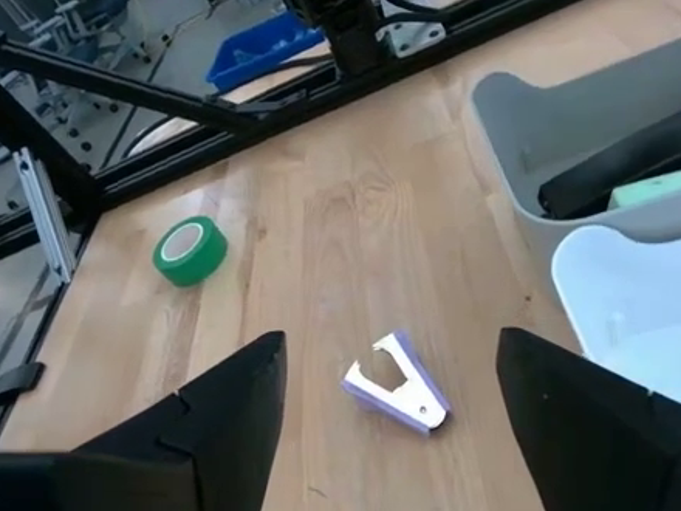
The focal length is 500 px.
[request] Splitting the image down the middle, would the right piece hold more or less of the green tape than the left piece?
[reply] less
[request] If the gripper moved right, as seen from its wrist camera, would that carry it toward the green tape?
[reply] no
